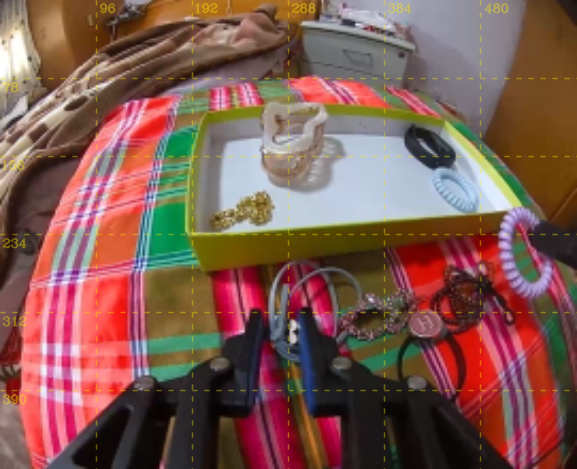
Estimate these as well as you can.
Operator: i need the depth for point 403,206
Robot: Roughly 17.8 centimeters.
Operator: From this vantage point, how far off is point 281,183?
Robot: Roughly 18.3 centimeters.
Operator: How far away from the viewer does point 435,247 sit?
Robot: Roughly 16.1 centimeters.
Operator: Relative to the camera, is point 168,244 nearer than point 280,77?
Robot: Yes.
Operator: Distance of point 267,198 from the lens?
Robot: Roughly 17.0 centimeters.
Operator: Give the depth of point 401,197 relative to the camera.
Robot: Roughly 18.4 centimeters.
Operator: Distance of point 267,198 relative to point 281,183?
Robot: Roughly 2.1 centimeters.
